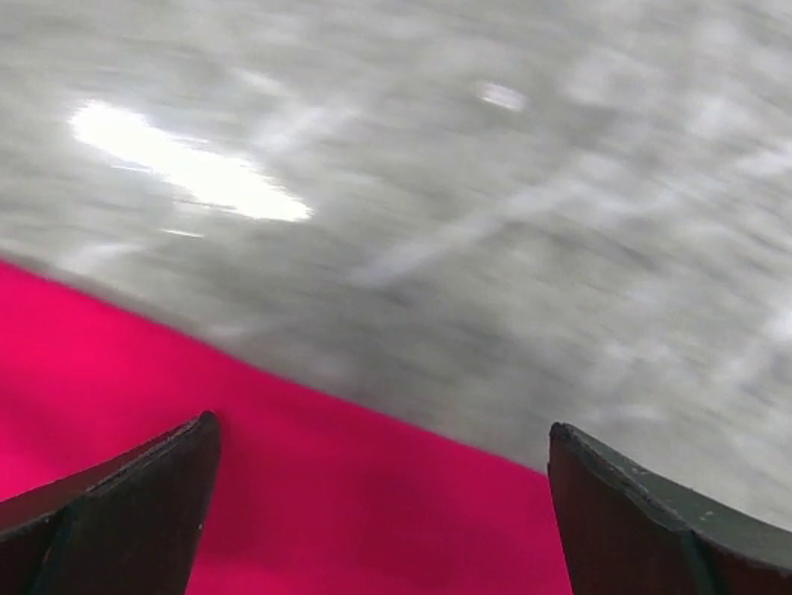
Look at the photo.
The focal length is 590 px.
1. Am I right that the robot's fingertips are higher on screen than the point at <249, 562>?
Yes.
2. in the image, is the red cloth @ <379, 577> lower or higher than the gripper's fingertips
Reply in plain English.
In the image, the red cloth @ <379, 577> appears lower than the gripper's fingertips.
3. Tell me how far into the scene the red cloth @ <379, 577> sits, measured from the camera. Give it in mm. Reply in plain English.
The picture puts the red cloth @ <379, 577> at a depth of 178 mm.
